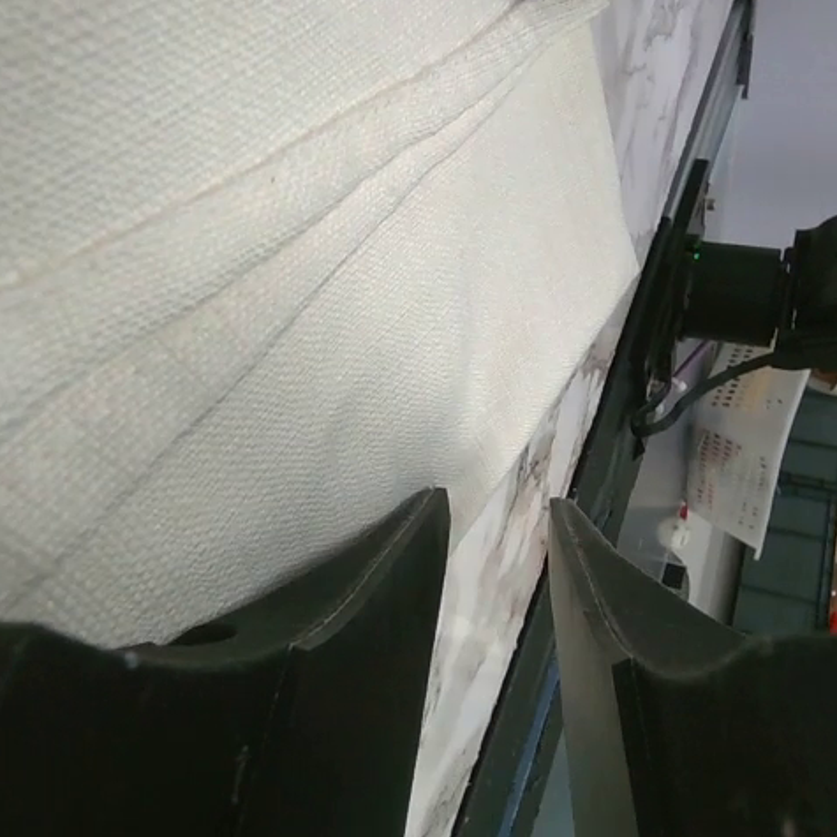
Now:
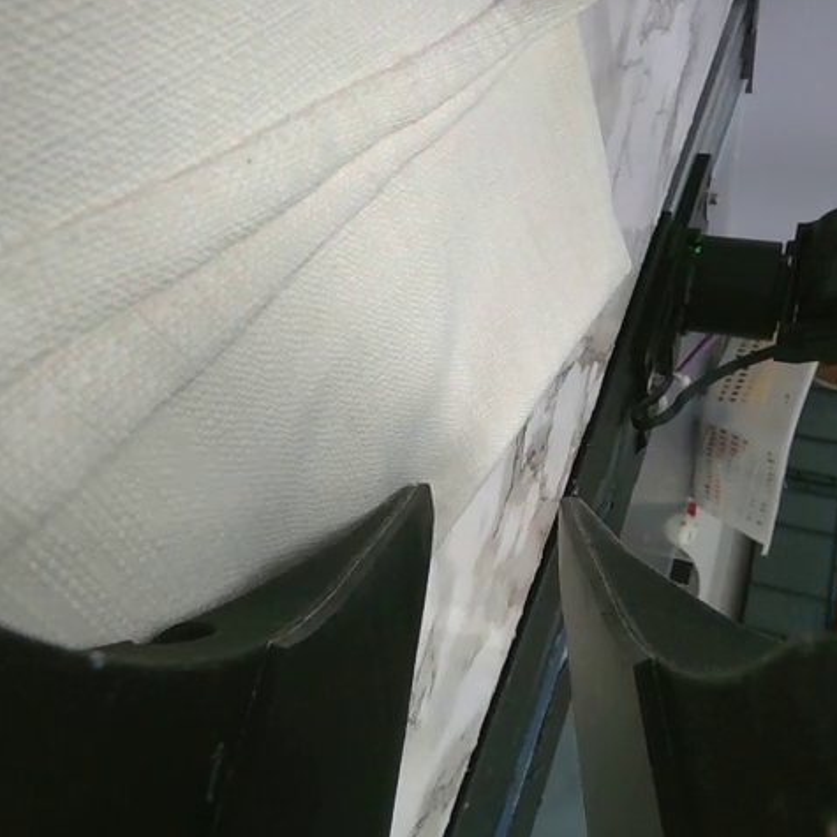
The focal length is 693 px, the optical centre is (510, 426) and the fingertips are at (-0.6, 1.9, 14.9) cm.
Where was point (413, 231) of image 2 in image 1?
[430, 243]
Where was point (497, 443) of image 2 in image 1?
[510, 451]
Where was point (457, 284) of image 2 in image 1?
[474, 294]
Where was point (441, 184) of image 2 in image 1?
[457, 194]
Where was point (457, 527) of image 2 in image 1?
[465, 540]
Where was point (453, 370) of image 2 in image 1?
[471, 380]
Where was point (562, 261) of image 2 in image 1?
[574, 268]
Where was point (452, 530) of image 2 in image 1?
[461, 542]
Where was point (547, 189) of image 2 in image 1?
[564, 196]
